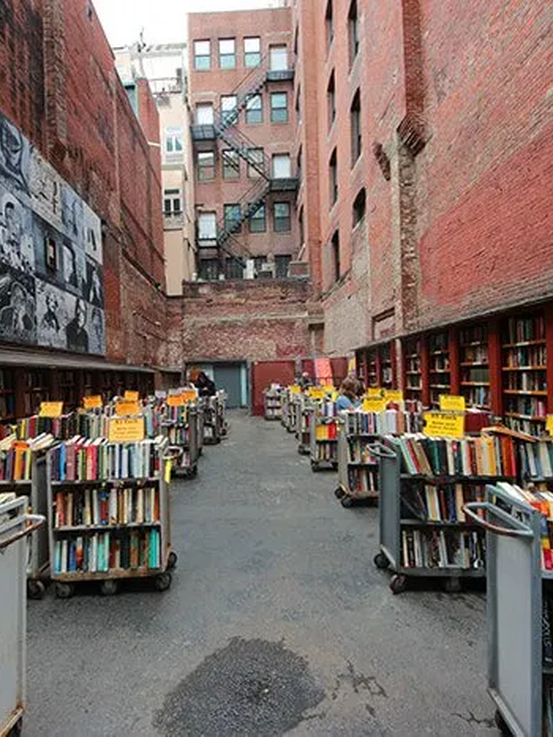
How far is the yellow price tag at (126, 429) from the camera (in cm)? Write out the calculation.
Edge pixels: (106, 429), (145, 429)
Actual size ≈ 34.7 cm
Apparent size = 145 - 106 = 39 px
Focal length ≈ 470 px
Depth = focal length * actual size / apparent size = 470 * 34.7 / 39 = 418.2 cm
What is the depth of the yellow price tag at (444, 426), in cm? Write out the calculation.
Edge pixels: (424, 424), (465, 424)
Actual size ≈ 36.3 cm
Apparent size = 465 - 424 = 41 px
Depth = focal length * actual size / apparent size = 470 * 36.3 / 41 = 416.1 cm
